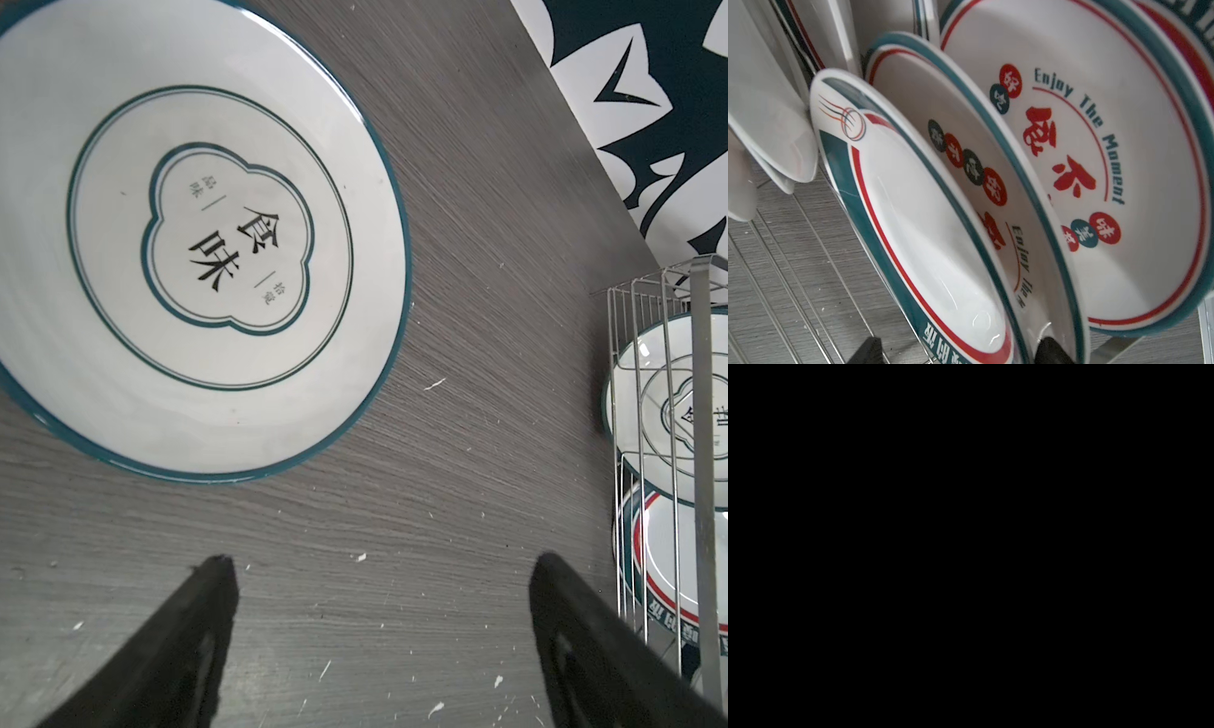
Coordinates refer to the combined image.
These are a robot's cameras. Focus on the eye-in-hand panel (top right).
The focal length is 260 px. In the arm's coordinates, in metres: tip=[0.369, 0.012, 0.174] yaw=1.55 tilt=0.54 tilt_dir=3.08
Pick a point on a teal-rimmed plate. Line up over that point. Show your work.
Teal-rimmed plate: at (927, 237)
Where the gripper would land: (956, 288)
Error right in the image: about -0.019 m
Error up in the image: about 0.033 m
Image right, in the arm's axes = (cos(yaw), sin(yaw)) = (cos(1.55), sin(1.55)) = (0.021, 1.000)
Image up, in the arm's axes = (-sin(yaw), cos(yaw)) = (-1.000, 0.021)
Move = error right * image right + error up * image up = -0.019 * (0.021, 1.000) + 0.033 * (-1.000, 0.021) = (-0.033, -0.018) m
New position = tip + move = (0.369, 0.012) + (-0.033, -0.018) = (0.336, -0.006) m
Distance to move = sqrt((-0.033)^2 + (-0.018)^2) = 0.038 m
Lined up to begin with (within 0.02 m)? 0.038 >= 0.02, so no
